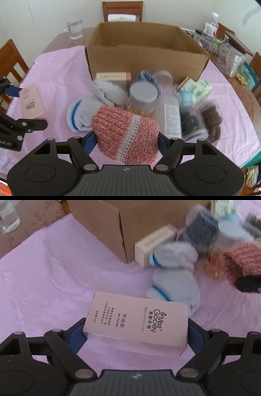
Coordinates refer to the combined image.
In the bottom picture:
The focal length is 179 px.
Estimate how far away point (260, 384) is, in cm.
4.4
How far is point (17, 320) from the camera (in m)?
0.25
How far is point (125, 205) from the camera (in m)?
0.41
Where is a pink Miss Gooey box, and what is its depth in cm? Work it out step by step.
Position in the image: (139, 321)
Edge pixels: (86, 318), (187, 331)
Size in pixels = sqrt((187 - 86)**2 + (331 - 318)**2) = 102 px
Actual size ~ 7.6 cm
Depth = focal length * actual size / size in pixels = 179 * 7.6 / 102 = 13.3 cm
